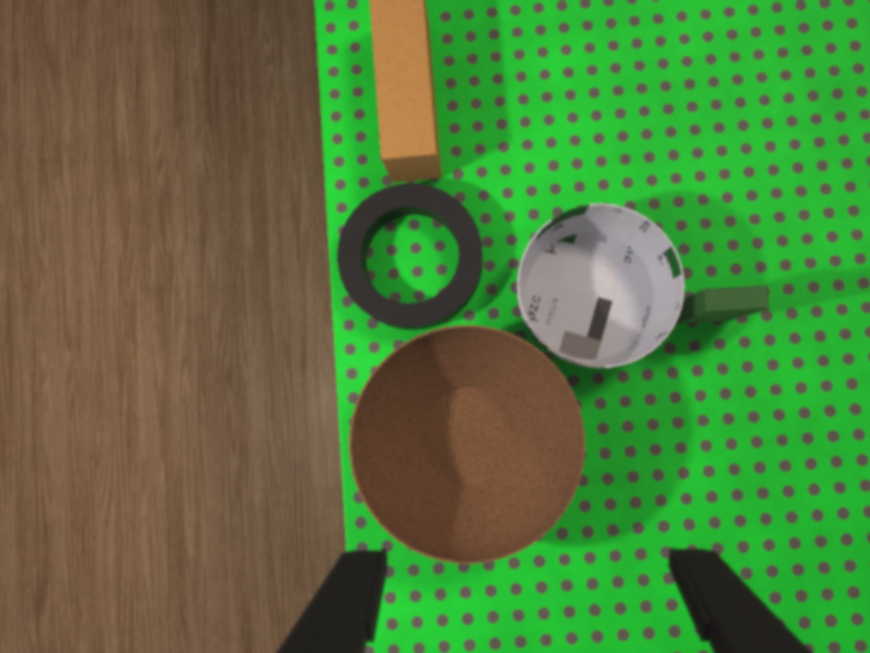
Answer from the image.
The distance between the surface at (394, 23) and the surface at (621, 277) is 0.259 m.
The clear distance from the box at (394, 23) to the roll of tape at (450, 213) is 0.010 m.
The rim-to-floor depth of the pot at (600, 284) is 0.049 m.
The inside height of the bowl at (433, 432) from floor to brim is 0.062 m.
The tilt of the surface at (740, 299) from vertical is 90 deg.
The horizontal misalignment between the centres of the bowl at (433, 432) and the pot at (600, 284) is 0.145 m.
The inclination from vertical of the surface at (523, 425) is 48 deg.
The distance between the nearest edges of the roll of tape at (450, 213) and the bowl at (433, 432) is 0.026 m.
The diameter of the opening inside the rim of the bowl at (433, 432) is 0.157 m.
